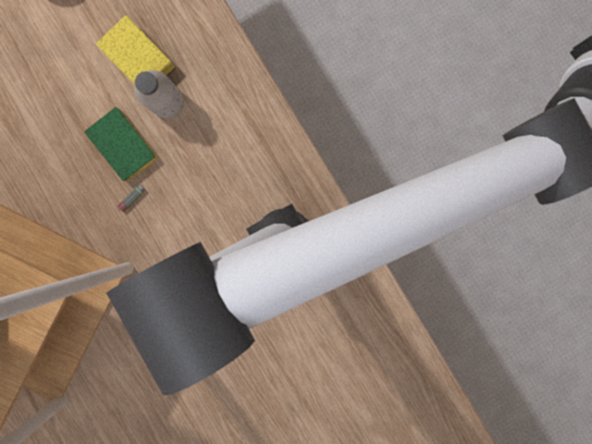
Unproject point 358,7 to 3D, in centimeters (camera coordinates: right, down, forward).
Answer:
(18.8, -64.3, 171.3)

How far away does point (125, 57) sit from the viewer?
878 millimetres

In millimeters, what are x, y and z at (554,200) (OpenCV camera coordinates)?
(230, -19, 509)

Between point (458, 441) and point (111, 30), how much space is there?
852 mm

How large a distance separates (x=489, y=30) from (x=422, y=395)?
122.5 cm

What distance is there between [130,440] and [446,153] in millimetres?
1212

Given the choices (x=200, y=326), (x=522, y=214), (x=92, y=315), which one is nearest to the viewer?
(x=200, y=326)

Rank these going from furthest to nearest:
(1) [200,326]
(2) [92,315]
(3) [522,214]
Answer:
(3) [522,214] → (2) [92,315] → (1) [200,326]

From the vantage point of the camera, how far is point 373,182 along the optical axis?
1.718m

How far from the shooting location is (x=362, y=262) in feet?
1.325

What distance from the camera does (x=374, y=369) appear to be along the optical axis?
0.925 metres

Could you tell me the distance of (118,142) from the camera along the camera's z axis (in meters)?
0.895

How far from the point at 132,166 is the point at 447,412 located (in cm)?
64.1

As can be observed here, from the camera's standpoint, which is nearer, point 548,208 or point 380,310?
point 380,310

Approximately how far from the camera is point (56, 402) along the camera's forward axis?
893 mm

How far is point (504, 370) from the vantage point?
172.7 cm

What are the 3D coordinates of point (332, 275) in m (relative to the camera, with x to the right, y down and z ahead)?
(0.025, 0.037, 0.393)

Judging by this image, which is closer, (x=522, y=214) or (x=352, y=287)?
(x=352, y=287)

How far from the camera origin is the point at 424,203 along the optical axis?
427 millimetres

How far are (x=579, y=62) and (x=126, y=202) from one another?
2.163 feet

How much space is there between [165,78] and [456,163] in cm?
49.7

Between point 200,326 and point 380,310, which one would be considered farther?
point 380,310

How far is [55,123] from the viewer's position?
36.12 inches
